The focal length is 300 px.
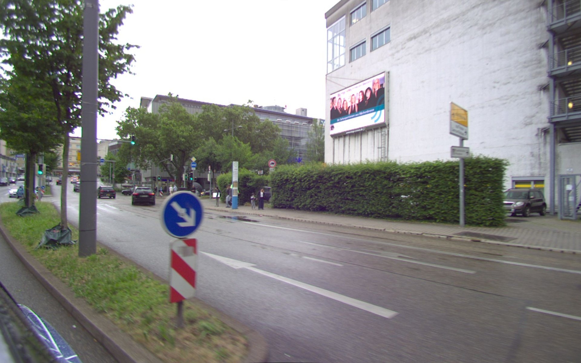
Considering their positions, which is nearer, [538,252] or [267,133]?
[538,252]

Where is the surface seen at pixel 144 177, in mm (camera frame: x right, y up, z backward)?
(-35420, 694, -75508)

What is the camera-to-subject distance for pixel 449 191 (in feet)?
42.4

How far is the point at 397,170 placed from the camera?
14.6 m

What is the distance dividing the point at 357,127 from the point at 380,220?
869 inches

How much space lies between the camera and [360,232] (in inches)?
454

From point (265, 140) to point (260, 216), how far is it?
39.3 m

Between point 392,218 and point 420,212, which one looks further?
point 392,218

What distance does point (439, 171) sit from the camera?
1322 cm

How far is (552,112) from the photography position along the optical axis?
19.3 metres

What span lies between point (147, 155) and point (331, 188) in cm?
4097

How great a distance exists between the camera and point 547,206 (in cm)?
2039

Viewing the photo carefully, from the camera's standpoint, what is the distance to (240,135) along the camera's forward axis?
52822mm

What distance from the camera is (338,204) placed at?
1730cm

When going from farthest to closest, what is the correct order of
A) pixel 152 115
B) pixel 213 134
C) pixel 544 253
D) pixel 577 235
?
pixel 213 134 → pixel 152 115 → pixel 577 235 → pixel 544 253

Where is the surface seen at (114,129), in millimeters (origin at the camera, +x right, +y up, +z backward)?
(-29207, 8337, -51290)

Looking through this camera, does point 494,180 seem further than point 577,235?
Yes

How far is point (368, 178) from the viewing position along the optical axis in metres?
15.7

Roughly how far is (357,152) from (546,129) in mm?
18371

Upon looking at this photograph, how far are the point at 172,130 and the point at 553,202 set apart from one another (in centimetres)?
4331

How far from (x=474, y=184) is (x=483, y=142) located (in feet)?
47.0

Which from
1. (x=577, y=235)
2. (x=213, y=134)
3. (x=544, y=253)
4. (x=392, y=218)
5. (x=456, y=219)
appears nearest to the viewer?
(x=544, y=253)

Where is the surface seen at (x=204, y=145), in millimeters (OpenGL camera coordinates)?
(-13275, 5542, -49102)
